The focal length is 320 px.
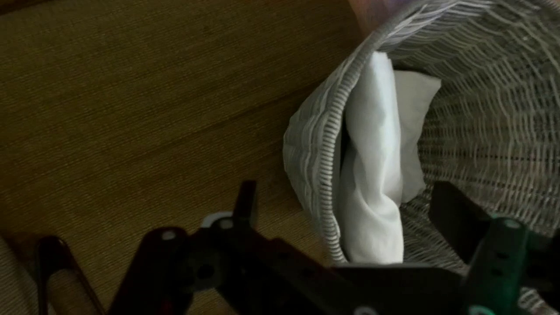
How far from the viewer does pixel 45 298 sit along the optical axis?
1.309ft

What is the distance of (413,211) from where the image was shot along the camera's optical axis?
430 millimetres

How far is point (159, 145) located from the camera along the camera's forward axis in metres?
0.439

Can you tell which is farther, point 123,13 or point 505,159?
point 123,13

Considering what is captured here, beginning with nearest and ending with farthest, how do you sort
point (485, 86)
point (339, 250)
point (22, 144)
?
point (339, 250)
point (485, 86)
point (22, 144)

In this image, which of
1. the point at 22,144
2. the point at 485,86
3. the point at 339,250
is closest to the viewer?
the point at 339,250

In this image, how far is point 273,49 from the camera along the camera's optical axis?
474mm

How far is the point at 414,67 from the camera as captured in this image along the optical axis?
0.375m

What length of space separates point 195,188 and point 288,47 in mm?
248

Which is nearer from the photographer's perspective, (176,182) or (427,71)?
(427,71)

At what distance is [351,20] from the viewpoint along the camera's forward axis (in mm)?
511

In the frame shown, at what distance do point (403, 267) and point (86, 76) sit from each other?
0.451 metres

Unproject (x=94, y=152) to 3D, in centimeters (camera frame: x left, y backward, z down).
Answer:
(24.4, -41.9, -0.7)

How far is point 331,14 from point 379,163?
1.139 ft

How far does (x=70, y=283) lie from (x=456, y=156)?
522 millimetres

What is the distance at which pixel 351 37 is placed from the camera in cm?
50.9

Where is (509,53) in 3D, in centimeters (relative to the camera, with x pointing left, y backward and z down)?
(-21.2, -30.0, -9.8)

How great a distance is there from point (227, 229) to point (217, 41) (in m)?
0.400

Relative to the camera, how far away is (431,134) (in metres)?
0.436

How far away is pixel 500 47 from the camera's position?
0.979 feet

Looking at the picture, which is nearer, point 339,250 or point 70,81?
point 339,250

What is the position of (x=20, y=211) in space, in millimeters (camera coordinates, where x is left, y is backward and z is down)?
(323, -397, 65)
